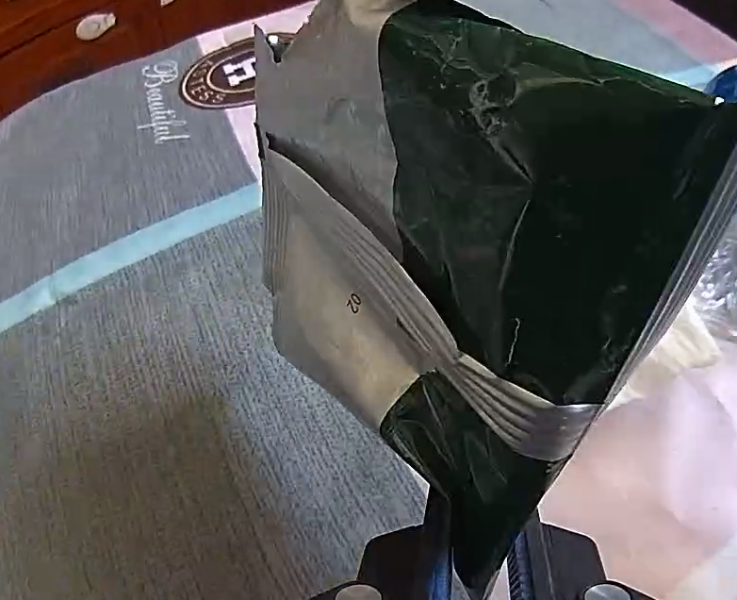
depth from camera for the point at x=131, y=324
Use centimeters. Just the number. 20.0
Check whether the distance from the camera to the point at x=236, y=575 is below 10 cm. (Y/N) N
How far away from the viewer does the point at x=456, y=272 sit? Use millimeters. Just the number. 82
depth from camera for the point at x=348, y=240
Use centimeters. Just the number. 10.2
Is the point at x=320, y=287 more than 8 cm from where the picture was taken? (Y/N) Y
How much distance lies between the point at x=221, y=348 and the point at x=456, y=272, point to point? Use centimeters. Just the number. 12.6
